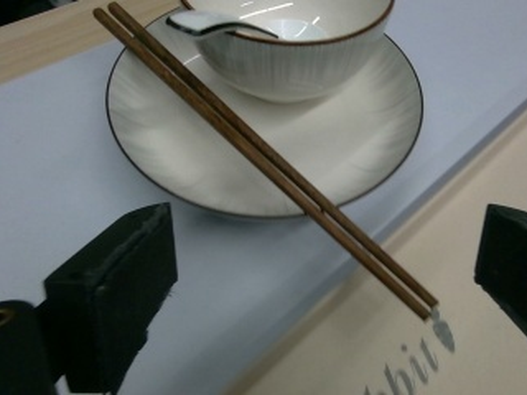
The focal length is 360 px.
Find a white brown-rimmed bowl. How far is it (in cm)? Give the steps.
Pixel: (293, 68)
Opposite edges: (200, 51), (371, 51)
Apparent size = 371 − 200 = 171 px
Actual size ≈ 8.9 cm
Depth = focal length × actual size ÷ apparent size = 360 × 8.9 ÷ 171 = 18.7 cm
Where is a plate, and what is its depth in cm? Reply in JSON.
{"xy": [345, 135], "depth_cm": 22.2}
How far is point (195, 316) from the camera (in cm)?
17.1
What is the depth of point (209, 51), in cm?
18.1
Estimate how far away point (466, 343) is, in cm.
17.2
